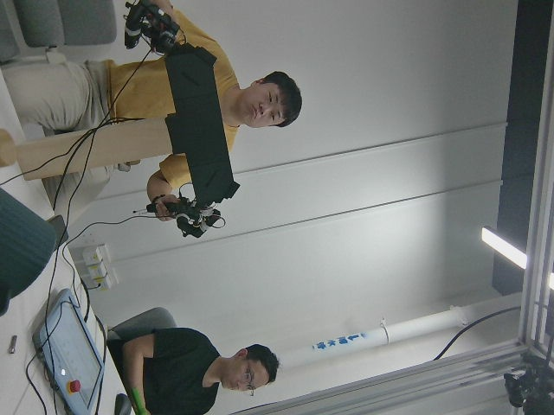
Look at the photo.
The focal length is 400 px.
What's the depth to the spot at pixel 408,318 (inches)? 125.6 inches
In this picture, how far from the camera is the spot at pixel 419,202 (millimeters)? 2845 millimeters
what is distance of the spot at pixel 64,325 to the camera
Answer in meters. 1.059 meters
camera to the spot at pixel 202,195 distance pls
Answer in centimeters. 118.8 centimeters
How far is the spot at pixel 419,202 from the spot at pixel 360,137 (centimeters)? 67.5 centimeters
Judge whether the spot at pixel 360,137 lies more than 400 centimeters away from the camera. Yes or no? no
